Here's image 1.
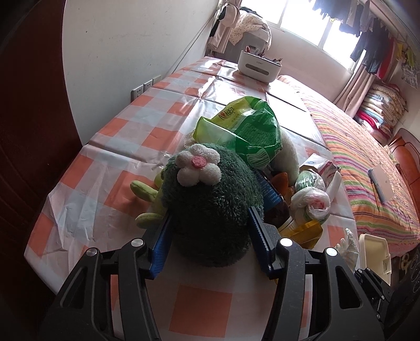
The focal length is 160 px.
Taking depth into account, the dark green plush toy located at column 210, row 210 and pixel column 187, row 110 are 288 mm apart.
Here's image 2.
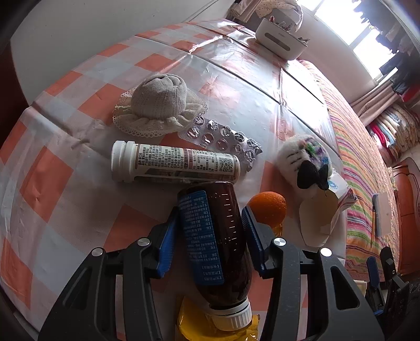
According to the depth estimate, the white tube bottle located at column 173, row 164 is 114 mm from the camera.
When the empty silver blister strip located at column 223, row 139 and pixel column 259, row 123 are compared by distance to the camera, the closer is the empty silver blister strip located at column 223, row 139.
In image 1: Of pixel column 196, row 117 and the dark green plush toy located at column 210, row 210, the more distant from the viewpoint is pixel column 196, row 117.
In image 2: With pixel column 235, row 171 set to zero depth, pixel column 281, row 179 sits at 54 mm.
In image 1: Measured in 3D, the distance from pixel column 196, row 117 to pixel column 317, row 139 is 381 mm.
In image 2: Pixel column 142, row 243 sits 72 mm from the camera.
